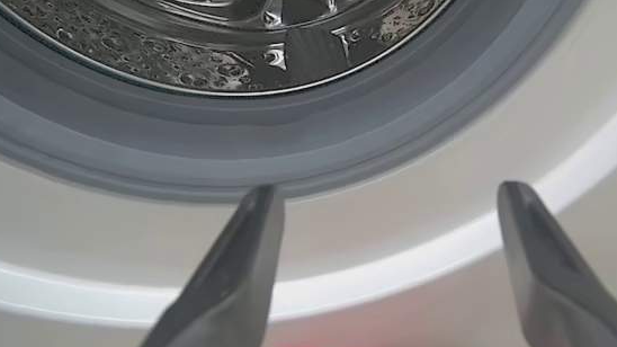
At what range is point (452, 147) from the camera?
11.27 inches

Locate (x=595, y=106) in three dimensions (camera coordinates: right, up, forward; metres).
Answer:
(0.144, 0.034, 0.260)

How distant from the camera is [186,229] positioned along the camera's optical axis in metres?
0.309

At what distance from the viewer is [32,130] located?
0.855 feet

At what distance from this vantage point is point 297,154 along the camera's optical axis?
0.285 meters

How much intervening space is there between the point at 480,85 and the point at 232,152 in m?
0.127

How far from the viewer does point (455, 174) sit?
0.975 ft

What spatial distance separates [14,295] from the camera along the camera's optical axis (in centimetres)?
30.4

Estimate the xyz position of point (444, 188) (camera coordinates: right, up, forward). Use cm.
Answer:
(7.6, -0.9, 30.3)

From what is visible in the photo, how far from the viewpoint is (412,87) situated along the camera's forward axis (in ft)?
0.845

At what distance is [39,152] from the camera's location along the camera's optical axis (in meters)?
0.272

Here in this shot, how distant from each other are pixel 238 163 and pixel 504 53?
5.61 inches

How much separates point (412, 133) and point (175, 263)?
0.148m

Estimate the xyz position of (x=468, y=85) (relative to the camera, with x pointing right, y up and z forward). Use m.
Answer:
(0.078, 0.043, 0.259)

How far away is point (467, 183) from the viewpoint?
300 millimetres

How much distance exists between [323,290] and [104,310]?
12.0 cm
